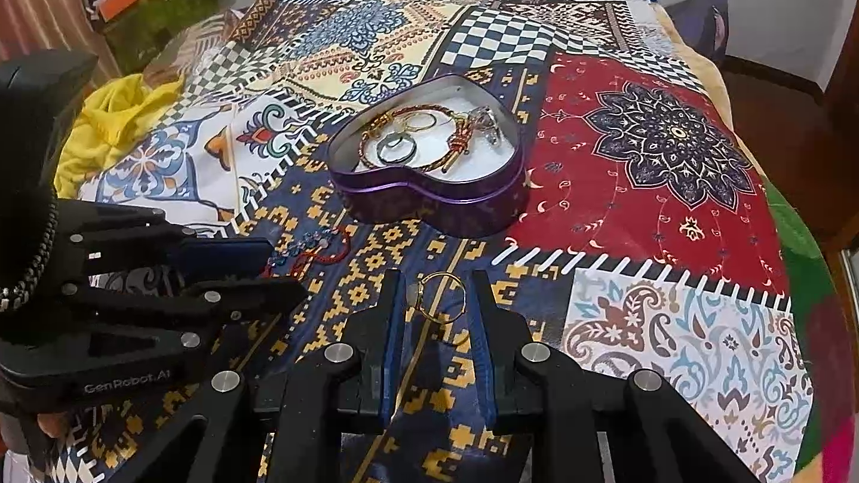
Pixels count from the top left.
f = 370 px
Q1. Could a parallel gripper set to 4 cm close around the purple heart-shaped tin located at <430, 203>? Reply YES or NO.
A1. NO

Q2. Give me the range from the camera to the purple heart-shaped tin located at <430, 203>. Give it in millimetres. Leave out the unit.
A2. 164

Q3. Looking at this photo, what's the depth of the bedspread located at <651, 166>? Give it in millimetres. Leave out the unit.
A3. 173

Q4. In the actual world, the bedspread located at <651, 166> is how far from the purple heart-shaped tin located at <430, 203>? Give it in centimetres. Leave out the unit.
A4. 12.1

